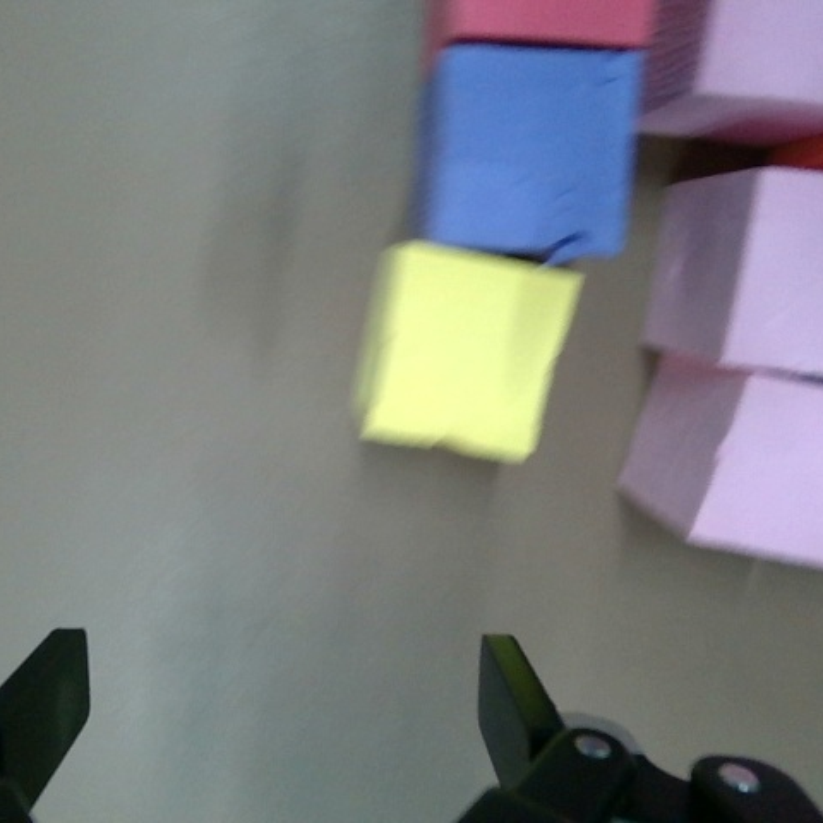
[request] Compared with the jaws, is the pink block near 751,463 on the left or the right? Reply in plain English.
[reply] Compared with the jaws, the pink block near 751,463 is off to the right.
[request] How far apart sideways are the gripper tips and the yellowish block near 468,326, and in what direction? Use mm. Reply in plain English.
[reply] For the fingers to line up with the yellowish block near 468,326, the hand should shift 54 millimeters to the right.
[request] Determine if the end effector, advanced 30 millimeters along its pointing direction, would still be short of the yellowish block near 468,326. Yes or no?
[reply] Yes
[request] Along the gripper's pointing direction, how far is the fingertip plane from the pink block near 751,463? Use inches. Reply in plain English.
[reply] Depth-wise, along the approach, the pink block near 751,463 lies in front of the fingers by 2.7 inches.
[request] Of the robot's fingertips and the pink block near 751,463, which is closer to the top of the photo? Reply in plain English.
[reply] The pink block near 751,463 is nearer the top of the photo than the robot's fingertips.
